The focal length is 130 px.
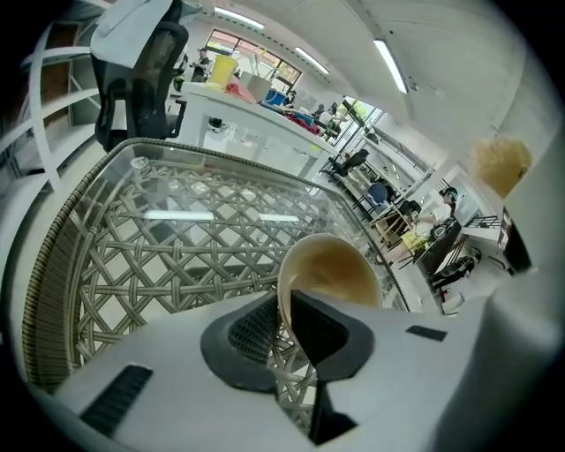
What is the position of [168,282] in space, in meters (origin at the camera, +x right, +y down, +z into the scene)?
(-0.110, 0.055, 0.098)

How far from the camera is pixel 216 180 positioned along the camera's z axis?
212mm

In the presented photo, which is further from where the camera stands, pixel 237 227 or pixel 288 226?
pixel 288 226

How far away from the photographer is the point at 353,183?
310.0 centimetres

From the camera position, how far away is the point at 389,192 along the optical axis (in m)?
2.673

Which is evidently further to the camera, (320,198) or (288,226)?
(320,198)

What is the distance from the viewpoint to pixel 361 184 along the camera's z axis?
3032 mm

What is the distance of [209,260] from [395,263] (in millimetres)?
3326

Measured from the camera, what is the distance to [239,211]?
0.651 feet

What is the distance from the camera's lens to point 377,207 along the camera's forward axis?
249.5 centimetres

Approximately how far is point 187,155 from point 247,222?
0.181 metres

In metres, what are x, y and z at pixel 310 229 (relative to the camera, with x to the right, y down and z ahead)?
(0.054, 0.007, 0.261)

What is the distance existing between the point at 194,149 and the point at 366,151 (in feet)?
11.085

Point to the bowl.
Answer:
(335, 265)

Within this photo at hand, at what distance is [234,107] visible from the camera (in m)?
0.281

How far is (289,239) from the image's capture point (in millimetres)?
215

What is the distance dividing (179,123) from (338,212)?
3.723ft

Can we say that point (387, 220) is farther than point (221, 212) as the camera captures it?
Yes
